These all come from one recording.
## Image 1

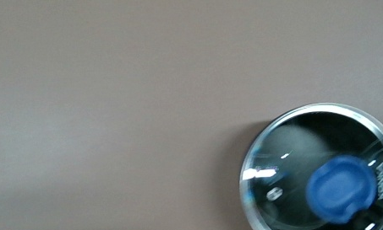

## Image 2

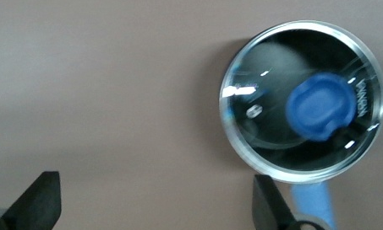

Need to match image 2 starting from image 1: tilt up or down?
down
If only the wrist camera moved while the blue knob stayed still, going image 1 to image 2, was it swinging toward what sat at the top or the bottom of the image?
the bottom
